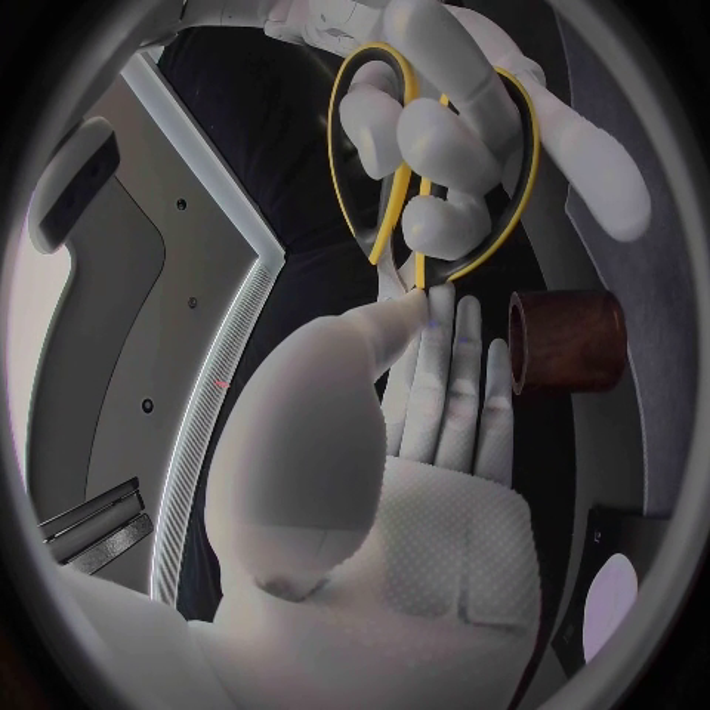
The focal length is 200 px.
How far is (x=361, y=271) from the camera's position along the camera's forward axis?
1.039m

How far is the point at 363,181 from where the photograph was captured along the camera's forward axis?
3.470ft

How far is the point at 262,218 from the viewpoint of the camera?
1.330 metres

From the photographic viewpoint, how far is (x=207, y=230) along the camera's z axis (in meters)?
1.035

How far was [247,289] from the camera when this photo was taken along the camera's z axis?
1362 mm

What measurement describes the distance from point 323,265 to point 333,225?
0.942 ft

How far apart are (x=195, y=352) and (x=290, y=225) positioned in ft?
3.356

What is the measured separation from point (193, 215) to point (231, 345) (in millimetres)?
778

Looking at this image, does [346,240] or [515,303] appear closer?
[515,303]

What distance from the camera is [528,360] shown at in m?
0.129

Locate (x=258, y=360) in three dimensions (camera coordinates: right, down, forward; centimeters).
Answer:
(-63.4, 2.7, 119.7)

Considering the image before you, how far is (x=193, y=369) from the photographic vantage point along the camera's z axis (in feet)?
3.462

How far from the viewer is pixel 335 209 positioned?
1.235 meters

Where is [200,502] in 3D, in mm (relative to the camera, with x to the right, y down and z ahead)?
(-1000, 755, 916)

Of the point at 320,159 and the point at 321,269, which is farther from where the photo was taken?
the point at 321,269

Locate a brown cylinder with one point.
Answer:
[570, 340]

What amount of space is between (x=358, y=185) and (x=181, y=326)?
52.06 inches
